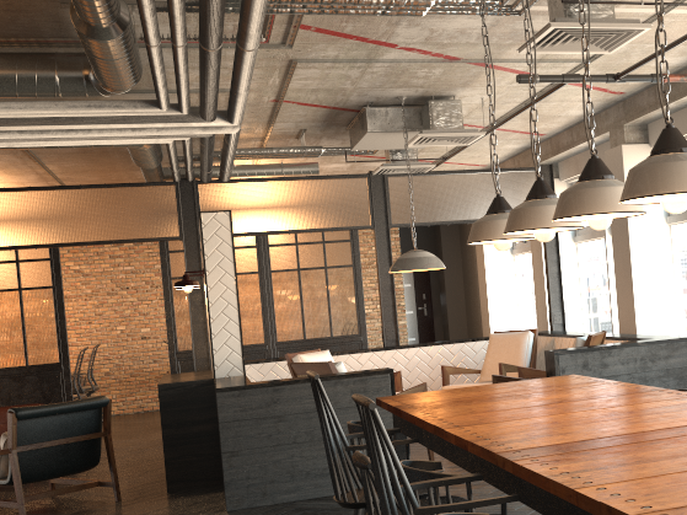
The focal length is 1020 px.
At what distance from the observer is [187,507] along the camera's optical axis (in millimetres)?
7502

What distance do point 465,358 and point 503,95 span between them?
9.76 feet

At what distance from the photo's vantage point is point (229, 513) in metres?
7.07

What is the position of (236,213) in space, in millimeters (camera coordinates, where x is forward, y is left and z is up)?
(11449, 1072, 457)

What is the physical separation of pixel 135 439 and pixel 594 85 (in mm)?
6574

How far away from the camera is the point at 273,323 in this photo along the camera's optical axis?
12460mm

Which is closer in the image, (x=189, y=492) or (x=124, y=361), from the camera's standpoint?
(x=189, y=492)

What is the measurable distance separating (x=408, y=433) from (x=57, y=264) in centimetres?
796

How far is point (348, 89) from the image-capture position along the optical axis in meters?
8.87

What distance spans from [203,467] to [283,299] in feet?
14.4

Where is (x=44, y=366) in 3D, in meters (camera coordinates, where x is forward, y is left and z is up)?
(12.14, 3.11, -1.20)

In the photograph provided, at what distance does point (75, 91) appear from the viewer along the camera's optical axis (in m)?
7.03

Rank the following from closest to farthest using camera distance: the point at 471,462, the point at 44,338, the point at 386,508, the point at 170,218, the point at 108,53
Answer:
the point at 386,508 → the point at 471,462 → the point at 108,53 → the point at 170,218 → the point at 44,338

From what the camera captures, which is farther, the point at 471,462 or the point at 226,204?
the point at 226,204

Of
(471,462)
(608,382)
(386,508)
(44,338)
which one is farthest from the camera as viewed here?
(44,338)

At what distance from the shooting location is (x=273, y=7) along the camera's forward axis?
18.5ft

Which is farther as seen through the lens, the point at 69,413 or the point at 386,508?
the point at 69,413

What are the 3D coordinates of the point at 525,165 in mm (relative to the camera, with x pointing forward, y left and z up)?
(13280, -2341, 1214)

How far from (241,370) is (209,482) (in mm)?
885

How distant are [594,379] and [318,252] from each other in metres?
7.41

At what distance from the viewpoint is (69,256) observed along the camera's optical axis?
1591 centimetres

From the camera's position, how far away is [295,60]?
776cm

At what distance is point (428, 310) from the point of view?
1905cm
